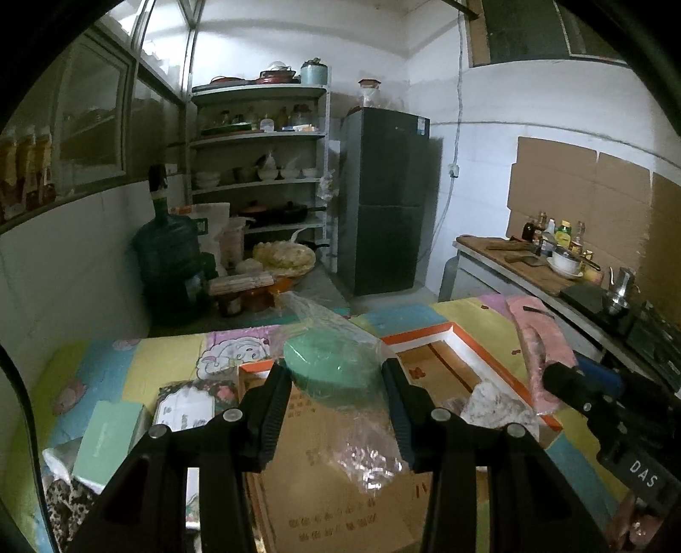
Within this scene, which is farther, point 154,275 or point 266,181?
point 266,181

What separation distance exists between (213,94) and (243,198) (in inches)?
34.49

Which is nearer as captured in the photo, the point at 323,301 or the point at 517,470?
the point at 517,470

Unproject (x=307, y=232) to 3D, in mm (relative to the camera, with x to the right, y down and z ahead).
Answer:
(-243, -506, 2013)

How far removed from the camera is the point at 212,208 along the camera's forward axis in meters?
1.077

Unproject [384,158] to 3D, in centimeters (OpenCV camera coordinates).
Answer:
(32.0, -96.5, 162.5)

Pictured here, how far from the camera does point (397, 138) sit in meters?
1.553

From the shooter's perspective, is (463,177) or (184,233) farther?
(463,177)

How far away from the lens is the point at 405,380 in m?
0.099

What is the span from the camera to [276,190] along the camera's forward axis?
6.274 feet

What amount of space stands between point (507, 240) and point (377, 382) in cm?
129.2

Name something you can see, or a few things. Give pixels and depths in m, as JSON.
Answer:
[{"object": "cardboard box", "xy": [324, 502], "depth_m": 0.166}]

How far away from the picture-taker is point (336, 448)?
21.5 centimetres

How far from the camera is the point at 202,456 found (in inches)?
2.09

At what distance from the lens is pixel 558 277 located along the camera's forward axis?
0.787 metres

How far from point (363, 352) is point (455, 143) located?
209.1 centimetres

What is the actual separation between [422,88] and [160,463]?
2651 millimetres

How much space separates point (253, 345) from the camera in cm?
35.1
